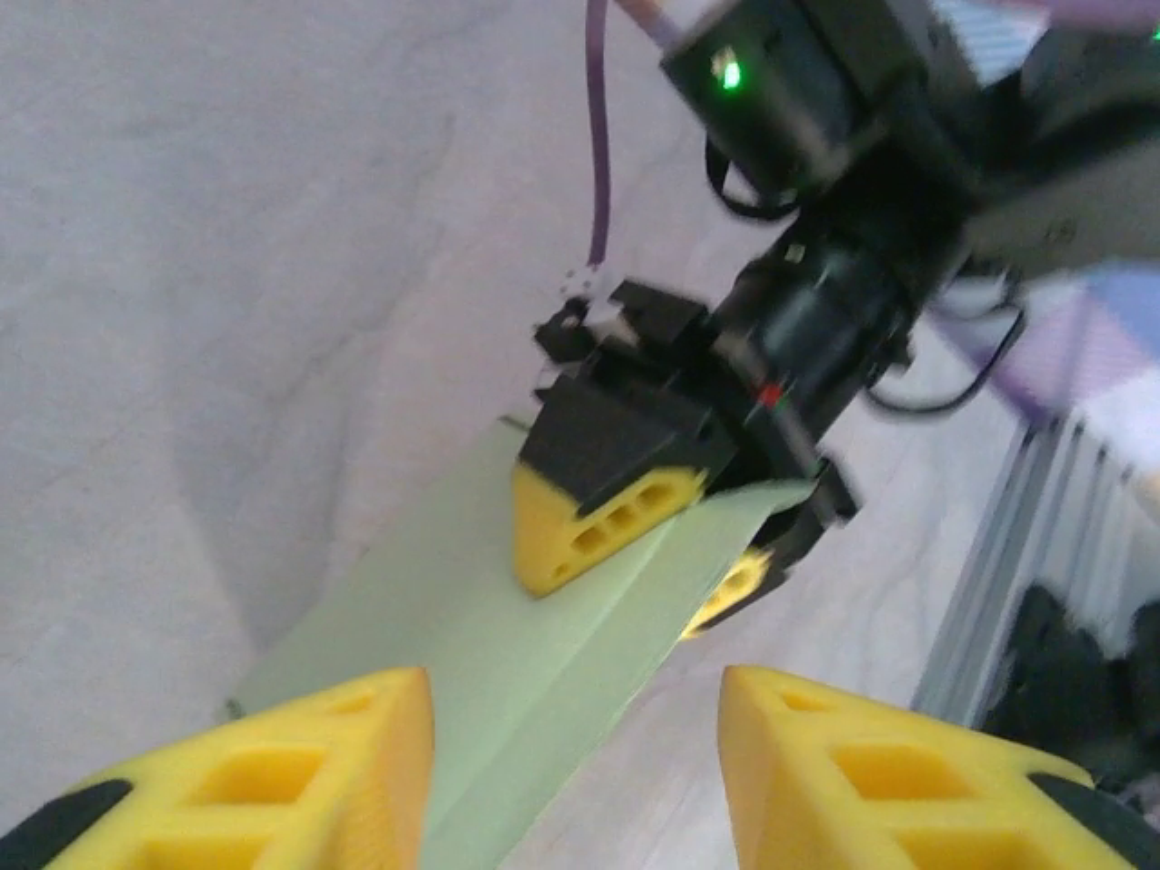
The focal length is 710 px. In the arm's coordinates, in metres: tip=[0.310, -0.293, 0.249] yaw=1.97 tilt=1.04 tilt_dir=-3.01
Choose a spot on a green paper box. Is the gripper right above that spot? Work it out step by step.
Green paper box: pixel (526, 635)
Spot straight below the gripper: (329, 801)
Offset right in the image ≈ 0.034 m
Offset up in the image ≈ 0.040 m
Image right, in the arm's axes = (cos(yaw), sin(yaw)) = (cos(1.97), sin(1.97)) = (-0.389, 0.921)
Image up, in the arm's axes = (-sin(yaw), cos(yaw)) = (-0.921, -0.389)
Move = offset right × image right + offset up × image up = 0.034 × (-0.389, 0.921) + 0.040 × (-0.921, -0.389) = (-0.050, 0.016) m
Target = tip + move = (0.310, -0.293) + (-0.050, 0.016) = (0.260, -0.277) m
Distance to move = √((-0.050)² + 0.016²) = 0.052 m
Lined up (within 0.02 m)? 0.052 ≥ 0.02, so no
